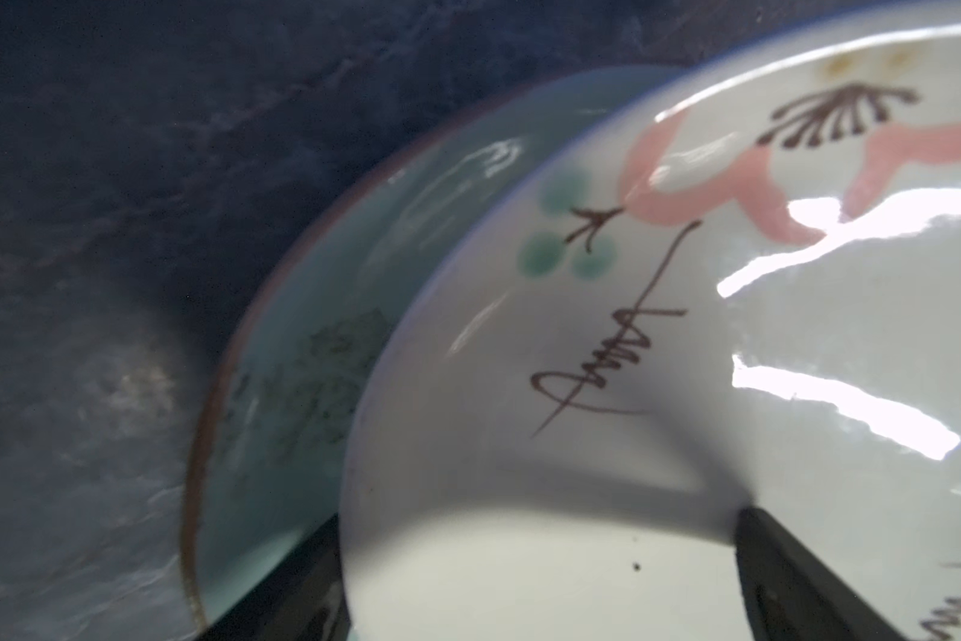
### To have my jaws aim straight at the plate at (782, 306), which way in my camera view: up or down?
up

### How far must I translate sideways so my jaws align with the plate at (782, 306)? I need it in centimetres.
4.4 centimetres to the right

